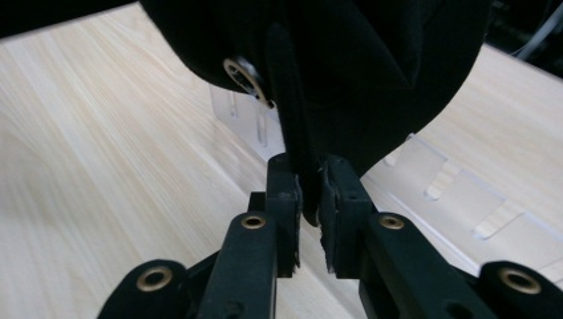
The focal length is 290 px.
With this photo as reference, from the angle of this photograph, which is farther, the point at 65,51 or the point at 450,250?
the point at 65,51

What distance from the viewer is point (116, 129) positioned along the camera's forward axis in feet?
0.869

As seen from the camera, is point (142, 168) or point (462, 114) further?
point (462, 114)

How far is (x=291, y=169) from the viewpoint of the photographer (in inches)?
3.56

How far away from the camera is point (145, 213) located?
0.721 ft

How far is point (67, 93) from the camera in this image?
0.287 metres

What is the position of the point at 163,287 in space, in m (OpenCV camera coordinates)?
(-0.022, 0.025, 0.055)

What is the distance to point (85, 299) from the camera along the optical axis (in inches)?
7.20

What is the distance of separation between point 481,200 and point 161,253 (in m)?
0.217

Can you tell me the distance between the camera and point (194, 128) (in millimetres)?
273

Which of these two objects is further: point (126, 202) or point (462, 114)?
point (462, 114)

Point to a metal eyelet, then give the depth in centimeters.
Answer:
(244, 77), 8.6 centimeters

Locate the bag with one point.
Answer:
(371, 73)

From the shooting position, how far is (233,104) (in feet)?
0.807

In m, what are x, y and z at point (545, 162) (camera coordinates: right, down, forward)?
(0.260, 0.004, 0.283)

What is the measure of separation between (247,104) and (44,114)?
20.0 cm

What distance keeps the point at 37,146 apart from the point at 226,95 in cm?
17.0

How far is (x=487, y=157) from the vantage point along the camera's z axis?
0.281m

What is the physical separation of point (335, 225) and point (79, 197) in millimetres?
225
